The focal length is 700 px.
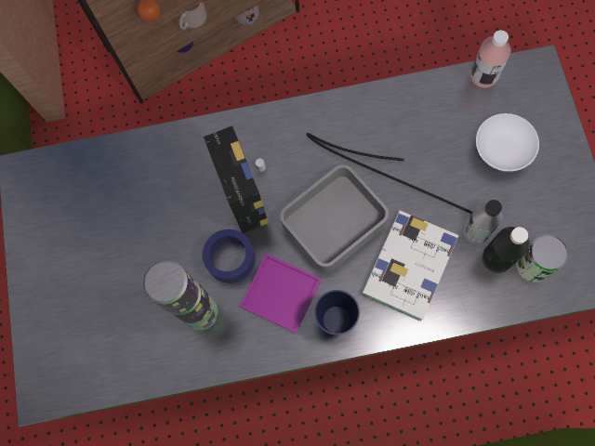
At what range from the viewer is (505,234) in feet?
4.346

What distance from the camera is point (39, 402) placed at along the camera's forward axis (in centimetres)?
142.3

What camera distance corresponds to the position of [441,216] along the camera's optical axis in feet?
4.905

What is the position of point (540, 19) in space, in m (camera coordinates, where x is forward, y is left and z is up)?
(2.501, -0.873, 0.730)

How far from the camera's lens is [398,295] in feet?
4.656

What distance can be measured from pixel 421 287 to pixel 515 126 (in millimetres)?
423

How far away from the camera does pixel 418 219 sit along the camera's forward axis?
1.462 metres

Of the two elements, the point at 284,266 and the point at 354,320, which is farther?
the point at 284,266

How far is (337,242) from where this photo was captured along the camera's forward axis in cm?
148.7

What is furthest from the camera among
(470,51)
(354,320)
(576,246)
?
(470,51)

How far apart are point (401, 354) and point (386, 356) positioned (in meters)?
0.047

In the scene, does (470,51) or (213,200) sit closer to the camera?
(213,200)

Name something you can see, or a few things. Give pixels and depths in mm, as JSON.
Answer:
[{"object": "bottle", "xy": [491, 59], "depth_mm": 1466}, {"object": "tray", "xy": [281, 293], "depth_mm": 1461}, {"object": "cup", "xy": [337, 312], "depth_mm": 1443}]

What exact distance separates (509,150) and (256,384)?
3.642 feet

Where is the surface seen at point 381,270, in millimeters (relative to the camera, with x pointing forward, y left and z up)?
(1435, -173, -99)

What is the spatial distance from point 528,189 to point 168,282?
81.4 cm

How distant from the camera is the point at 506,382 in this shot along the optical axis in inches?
84.69

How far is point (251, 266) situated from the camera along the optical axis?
4.784 ft
